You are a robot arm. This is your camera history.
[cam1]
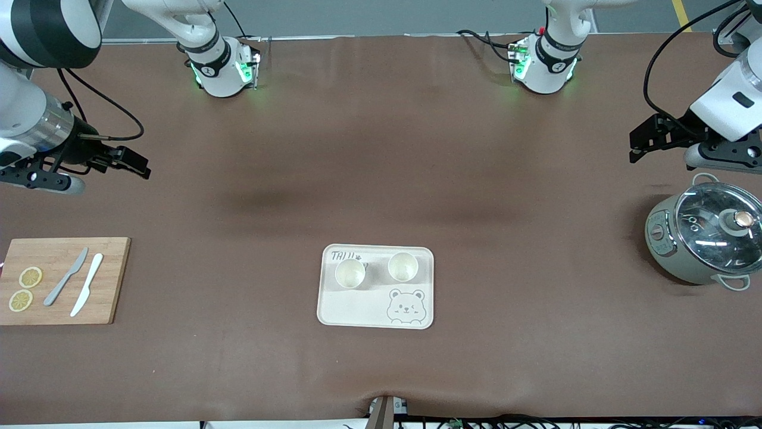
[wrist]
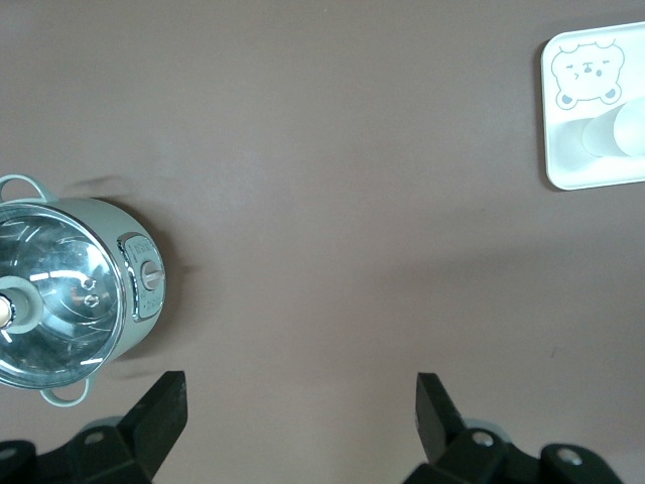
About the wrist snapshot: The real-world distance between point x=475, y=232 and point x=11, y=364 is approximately 66.9 centimetres.
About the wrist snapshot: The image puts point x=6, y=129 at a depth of 59.6 centimetres.
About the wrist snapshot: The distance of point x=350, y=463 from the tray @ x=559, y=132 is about 61.9 centimetres.
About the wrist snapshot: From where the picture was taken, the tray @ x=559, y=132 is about 57.2 centimetres away.
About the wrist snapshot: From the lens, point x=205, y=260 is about 61.5 centimetres away.
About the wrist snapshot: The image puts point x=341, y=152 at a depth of 58.7 centimetres.
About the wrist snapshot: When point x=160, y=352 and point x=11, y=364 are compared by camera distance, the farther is point x=160, y=352.
